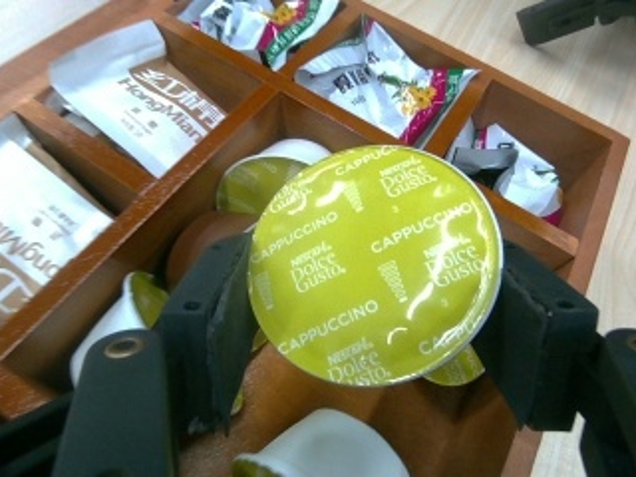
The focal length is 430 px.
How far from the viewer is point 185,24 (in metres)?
0.172

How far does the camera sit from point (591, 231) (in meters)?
0.147

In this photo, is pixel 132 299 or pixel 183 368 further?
pixel 132 299

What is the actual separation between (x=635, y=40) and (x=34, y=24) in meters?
0.377

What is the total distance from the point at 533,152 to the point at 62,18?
25.3cm

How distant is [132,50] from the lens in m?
0.165

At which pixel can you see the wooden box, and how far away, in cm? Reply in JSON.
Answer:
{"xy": [593, 150], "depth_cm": 17.7}

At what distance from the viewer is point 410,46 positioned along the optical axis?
18.9cm

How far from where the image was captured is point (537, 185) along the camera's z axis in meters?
0.176

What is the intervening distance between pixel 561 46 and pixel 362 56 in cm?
17.4

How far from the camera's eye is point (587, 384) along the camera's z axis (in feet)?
0.223

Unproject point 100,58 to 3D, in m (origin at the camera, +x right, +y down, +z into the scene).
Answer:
(-0.079, -0.065, 0.155)

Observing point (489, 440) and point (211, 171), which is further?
point (211, 171)

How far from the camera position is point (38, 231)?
0.452 feet

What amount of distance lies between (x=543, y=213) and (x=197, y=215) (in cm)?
13.3

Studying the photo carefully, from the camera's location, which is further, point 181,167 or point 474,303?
point 181,167

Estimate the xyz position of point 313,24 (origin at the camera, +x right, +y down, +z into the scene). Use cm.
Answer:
(-0.2, -9.2, 18.5)

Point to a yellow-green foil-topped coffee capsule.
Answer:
(374,263)

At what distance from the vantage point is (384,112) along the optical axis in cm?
17.9
